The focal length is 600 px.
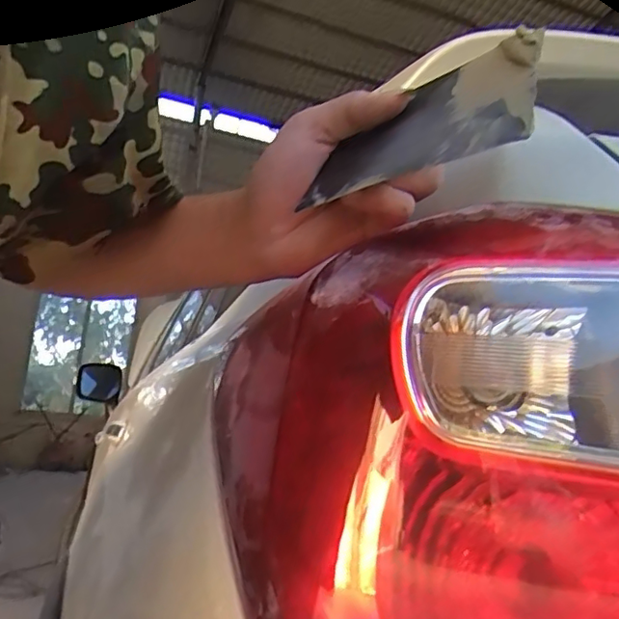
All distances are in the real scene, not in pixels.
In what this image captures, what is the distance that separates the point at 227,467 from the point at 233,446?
0.014m

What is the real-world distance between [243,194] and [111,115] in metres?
0.090

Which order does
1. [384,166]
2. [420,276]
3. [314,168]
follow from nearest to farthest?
[420,276], [384,166], [314,168]

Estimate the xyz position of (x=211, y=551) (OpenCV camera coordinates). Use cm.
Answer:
(-4.7, 11.7, 29.1)

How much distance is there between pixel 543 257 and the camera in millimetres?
248

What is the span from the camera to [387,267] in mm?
253

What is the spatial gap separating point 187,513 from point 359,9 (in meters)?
1.455

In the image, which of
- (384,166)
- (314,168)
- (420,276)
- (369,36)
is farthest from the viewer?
(369,36)

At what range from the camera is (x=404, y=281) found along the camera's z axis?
0.246 m

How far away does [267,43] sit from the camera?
2.044 m

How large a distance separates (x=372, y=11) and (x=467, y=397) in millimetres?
1390

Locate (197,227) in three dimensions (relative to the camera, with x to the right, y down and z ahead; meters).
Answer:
(-0.071, -0.052, 0.380)

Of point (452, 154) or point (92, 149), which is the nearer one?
point (452, 154)

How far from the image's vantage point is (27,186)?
28.8 centimetres

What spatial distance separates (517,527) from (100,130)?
27.3cm

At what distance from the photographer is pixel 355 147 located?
319 mm

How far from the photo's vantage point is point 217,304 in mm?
1090

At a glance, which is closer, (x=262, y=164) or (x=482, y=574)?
(x=482, y=574)

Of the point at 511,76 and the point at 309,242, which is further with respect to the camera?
the point at 309,242

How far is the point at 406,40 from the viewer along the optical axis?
1.329 m

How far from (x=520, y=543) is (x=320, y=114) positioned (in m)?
0.237

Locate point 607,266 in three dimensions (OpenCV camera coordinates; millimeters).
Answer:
(116, -17, 232)

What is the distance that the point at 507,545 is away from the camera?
271mm
